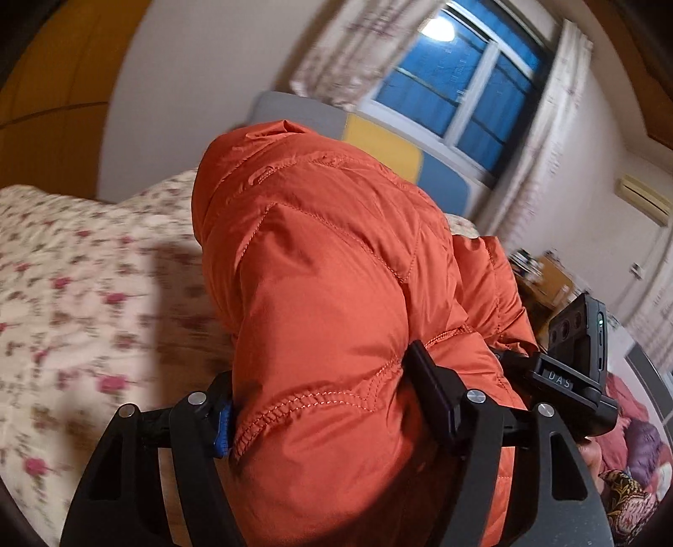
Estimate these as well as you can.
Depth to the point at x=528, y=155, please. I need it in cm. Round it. 112
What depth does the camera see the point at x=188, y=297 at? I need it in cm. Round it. 26
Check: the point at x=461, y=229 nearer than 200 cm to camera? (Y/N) Y
